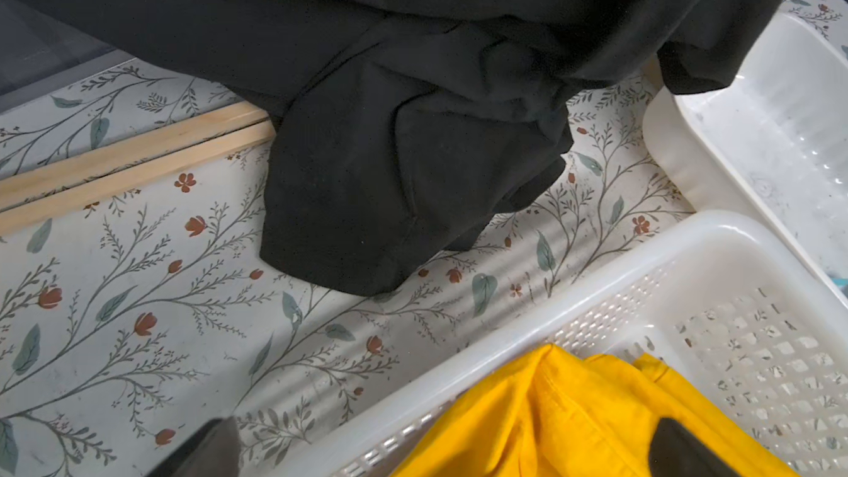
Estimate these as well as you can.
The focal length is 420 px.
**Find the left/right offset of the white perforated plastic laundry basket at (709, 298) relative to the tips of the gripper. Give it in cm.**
About 17.7 cm to the right.

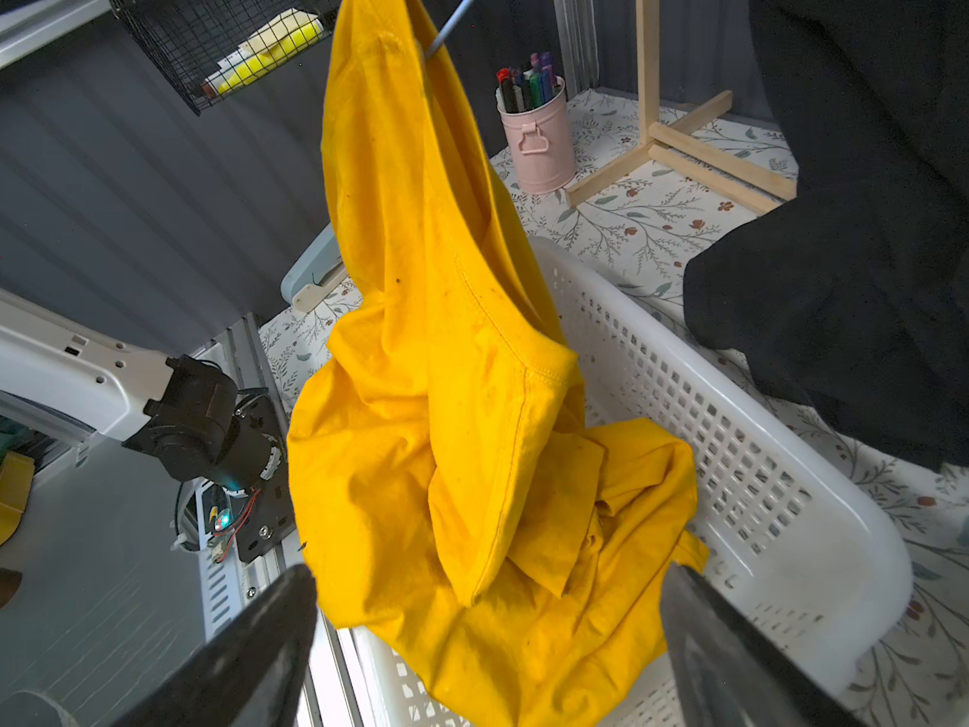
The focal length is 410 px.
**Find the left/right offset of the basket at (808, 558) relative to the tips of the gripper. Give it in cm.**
About 17.4 cm to the right.

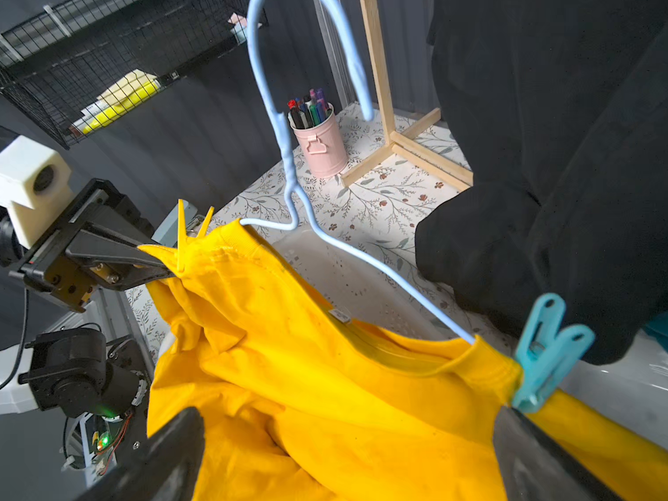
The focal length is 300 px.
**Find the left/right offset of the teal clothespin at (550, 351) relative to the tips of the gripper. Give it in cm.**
About 8.2 cm to the right.

